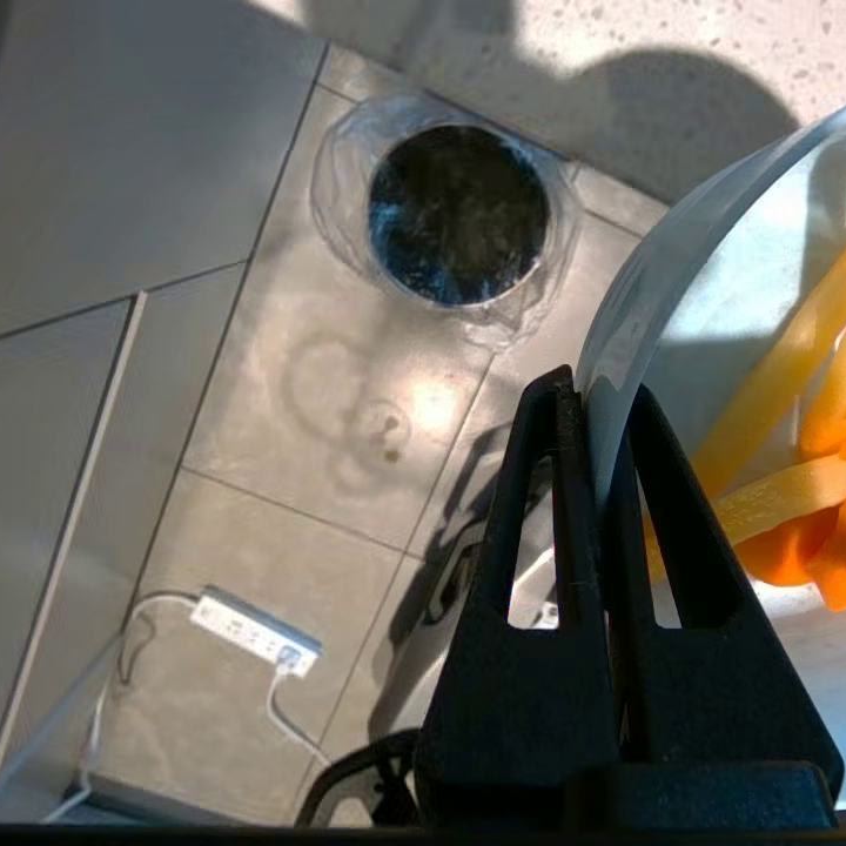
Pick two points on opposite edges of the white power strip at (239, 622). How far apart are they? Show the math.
Physical size ≈ 20.8 cm
Edges: (198, 600), (313, 662)
Apparent size = √((313 - 198)² + (662 - 600)²) = 131 px
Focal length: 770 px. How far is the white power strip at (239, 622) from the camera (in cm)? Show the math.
Depth = focal length × physical size / apparent size = 770 × 20.8 / 131 = 122.3 cm
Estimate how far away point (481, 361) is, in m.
1.135
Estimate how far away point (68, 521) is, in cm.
73.0
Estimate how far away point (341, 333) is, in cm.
111.1
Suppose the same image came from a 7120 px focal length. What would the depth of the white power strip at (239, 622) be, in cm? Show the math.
Depth = focal length × physical size / apparent size = 7120 × 20.8 / 131 = 1130.5 cm
